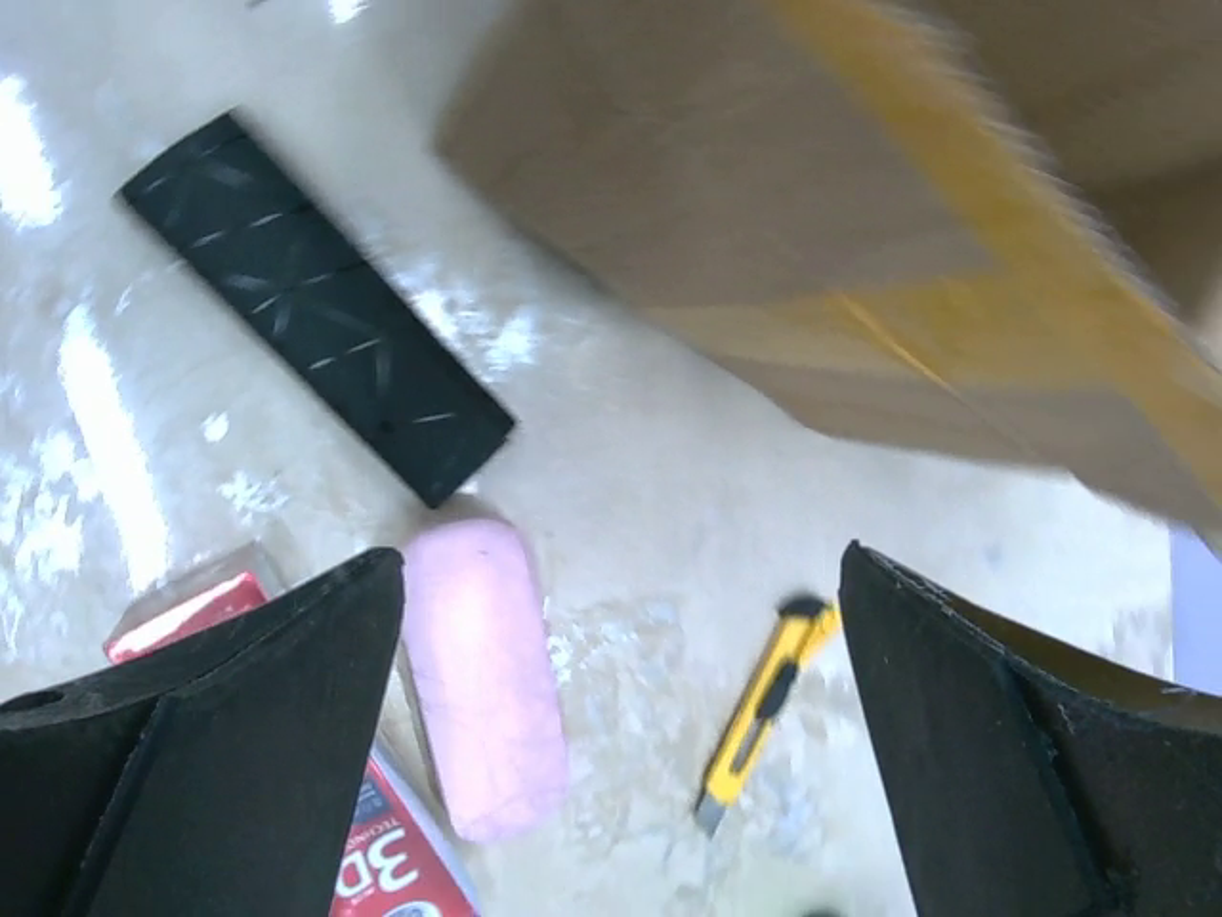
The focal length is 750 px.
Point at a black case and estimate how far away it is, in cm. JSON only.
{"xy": [316, 306], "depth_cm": 28.5}
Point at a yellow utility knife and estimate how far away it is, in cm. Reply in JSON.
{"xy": [764, 711], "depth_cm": 42.2}
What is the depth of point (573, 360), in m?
0.361
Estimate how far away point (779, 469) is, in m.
0.414
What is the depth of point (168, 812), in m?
0.074
